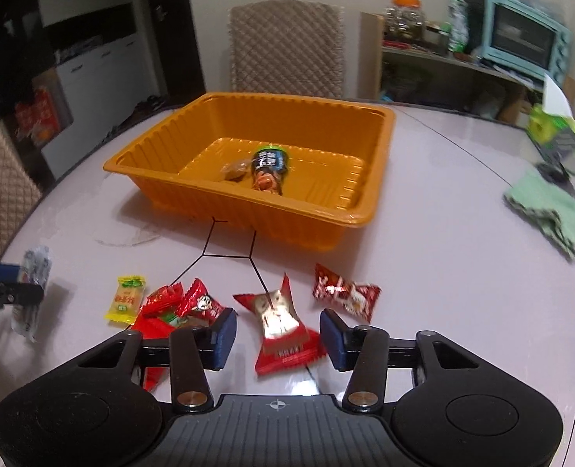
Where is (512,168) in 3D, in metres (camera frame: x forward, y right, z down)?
(0.353, 0.358, -0.107)

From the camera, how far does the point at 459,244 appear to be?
0.255 metres

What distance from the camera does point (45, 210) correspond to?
1.115 ft

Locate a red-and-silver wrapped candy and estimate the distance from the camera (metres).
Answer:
(282, 328), 0.176 metres

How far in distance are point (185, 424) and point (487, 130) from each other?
630 mm

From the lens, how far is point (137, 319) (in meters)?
0.190

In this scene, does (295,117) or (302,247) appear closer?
(302,247)

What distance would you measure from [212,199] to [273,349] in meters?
0.142

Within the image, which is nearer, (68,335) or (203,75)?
(68,335)

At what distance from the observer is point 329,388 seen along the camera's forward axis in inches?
6.84

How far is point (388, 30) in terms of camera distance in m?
0.860

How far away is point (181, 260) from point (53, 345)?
158 millimetres

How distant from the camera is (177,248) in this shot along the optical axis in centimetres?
26.8

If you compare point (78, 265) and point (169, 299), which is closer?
point (169, 299)

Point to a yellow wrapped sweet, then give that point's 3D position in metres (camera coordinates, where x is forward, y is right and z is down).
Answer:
[126,299], at (0.213, -0.135, 0.054)

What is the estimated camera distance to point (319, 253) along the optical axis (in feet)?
0.843

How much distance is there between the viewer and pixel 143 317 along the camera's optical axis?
19.1 centimetres

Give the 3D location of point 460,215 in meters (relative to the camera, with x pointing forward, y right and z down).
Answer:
(0.283, 0.192, -0.021)

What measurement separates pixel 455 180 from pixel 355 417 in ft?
1.180
